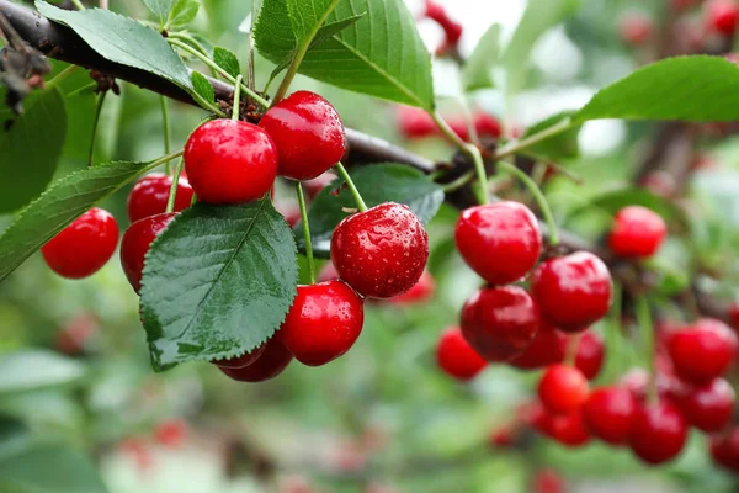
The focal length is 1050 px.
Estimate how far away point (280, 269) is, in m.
0.208
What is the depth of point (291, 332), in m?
0.215
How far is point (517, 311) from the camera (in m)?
0.266
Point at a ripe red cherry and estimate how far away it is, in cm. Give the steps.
Location: (381, 250)
Edges: (335, 266), (426, 234)
Size in pixels = √((426 − 335)² + (266 − 234)²) = 96 px
True size ≈ 2.0 cm
Distance from the camera = focal length × true size ÷ size in pixels = 1050 × 2.0 ÷ 96 = 21.9 cm
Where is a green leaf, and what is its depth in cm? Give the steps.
Location: (218, 282)
Edges: (152, 359), (278, 213)
Size in pixels = √((278 − 152)² + (359 − 213)²) = 193 px
True size ≈ 3.7 cm
Distance from the camera = focal length × true size ÷ size in pixels = 1050 × 3.7 ÷ 193 = 20.1 cm
